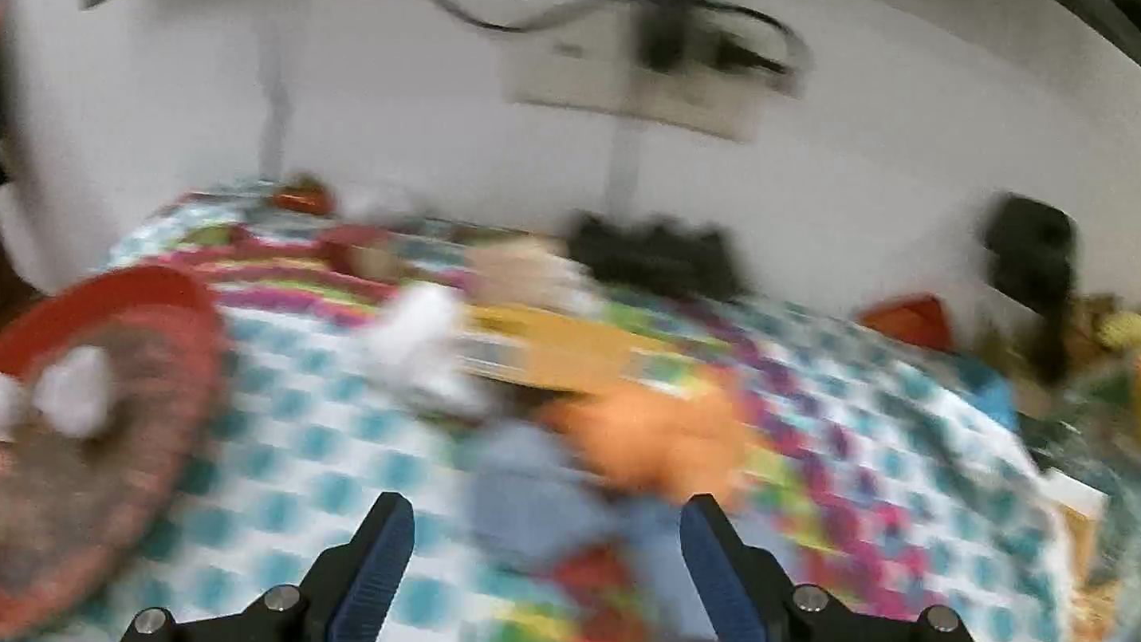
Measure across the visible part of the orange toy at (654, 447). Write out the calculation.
Real span: about 6.9 cm
Edge pixels: (581, 459), (751, 433)
Span in pixels = sqrt((751 - 581)^2 + (459 - 433)^2) = 172 px
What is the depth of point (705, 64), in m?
0.260
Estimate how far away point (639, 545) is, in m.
0.180
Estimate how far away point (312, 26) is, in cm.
32.1
